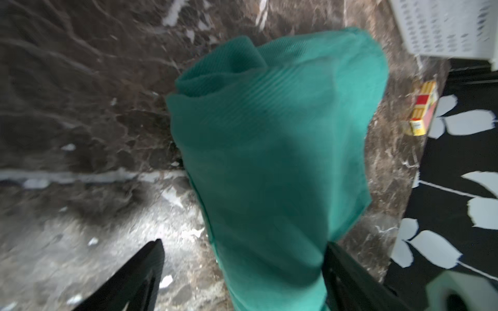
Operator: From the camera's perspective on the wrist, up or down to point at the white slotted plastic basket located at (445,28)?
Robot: Needs to go up.
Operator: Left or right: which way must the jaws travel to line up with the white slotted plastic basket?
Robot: Pretty sure it's right.
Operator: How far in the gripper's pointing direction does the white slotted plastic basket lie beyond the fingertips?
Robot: 203 mm more.
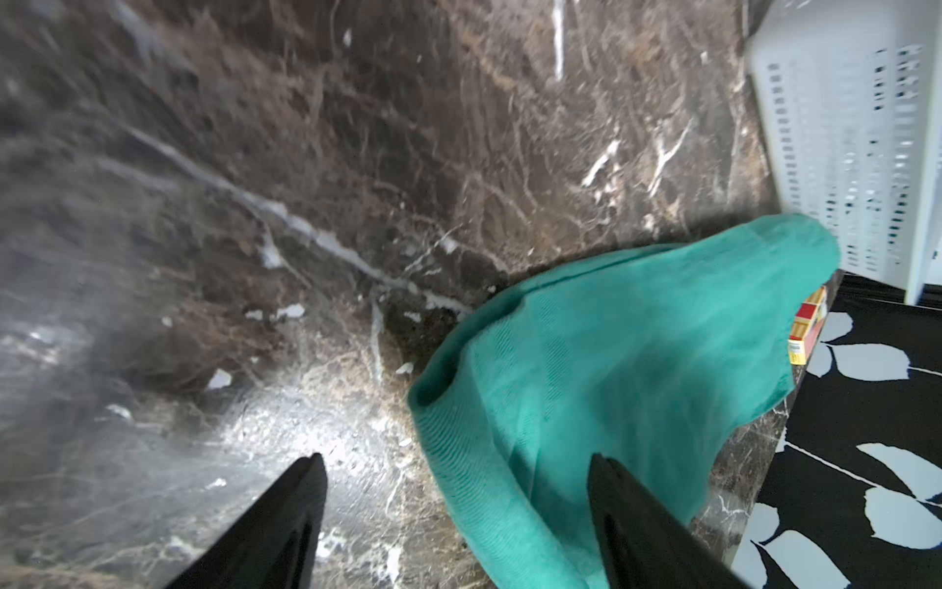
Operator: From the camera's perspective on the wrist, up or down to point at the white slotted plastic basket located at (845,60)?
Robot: Needs to go up.
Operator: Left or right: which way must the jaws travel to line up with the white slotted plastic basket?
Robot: Pretty sure it's right.
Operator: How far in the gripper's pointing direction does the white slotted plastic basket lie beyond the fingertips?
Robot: 192 mm more.
